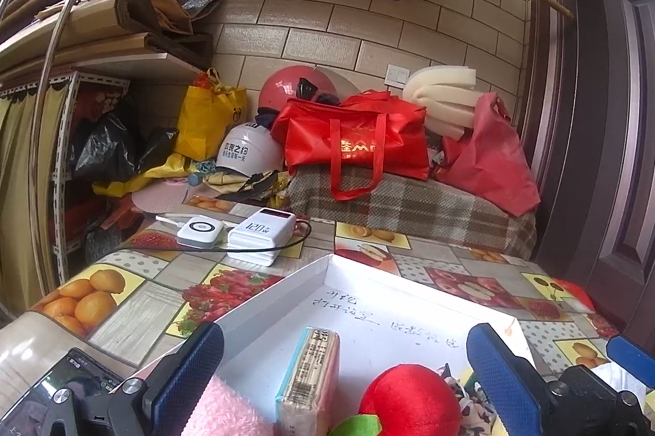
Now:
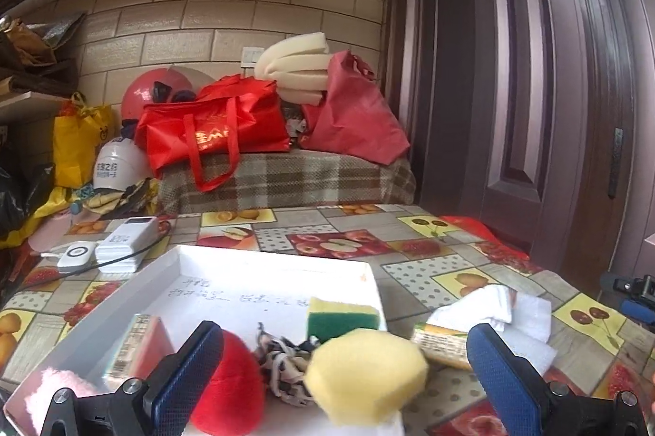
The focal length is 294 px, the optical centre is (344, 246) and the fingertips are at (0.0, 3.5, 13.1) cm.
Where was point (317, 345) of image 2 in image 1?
[480, 392]
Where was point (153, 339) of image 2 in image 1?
[334, 362]
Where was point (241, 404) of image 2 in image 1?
out of view
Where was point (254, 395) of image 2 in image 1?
out of view
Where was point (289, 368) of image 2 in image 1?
[473, 414]
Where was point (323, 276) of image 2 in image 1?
[472, 320]
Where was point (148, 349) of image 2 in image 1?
[331, 373]
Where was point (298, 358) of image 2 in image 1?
[477, 405]
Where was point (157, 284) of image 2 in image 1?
[303, 289]
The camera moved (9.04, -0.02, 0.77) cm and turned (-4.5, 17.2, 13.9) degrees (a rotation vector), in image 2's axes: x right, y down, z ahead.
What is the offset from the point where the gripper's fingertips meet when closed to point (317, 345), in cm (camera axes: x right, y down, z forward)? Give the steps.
Same point in image 1: (480, 392)
Lens distortion: too large to triangulate
Estimated depth ≈ 22.5 cm
Right of the camera ≈ -2.2 cm
Down from the camera ≈ 7.9 cm
From the fingertips = (right, down, depth) - fingertips = (-2.2, 7.9, 22.5) - (0.0, 3.5, 13.1) = (-2.2, 4.4, 9.4) cm
Would closing now pinch that exact spot? no
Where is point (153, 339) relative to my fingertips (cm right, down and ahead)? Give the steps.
Same point in image 1: (334, 362)
Lens distortion: too large to triangulate
Estimated depth ≈ 16.2 cm
Right of the camera ≈ -13.0 cm
Down from the camera ≈ 6.4 cm
From the fingertips = (right, down, depth) - fingertips = (-13.0, 6.4, 16.2) - (0.0, 3.5, 13.1) = (-13.0, 2.9, 3.1) cm
Would closing now pinch that exact spot? no
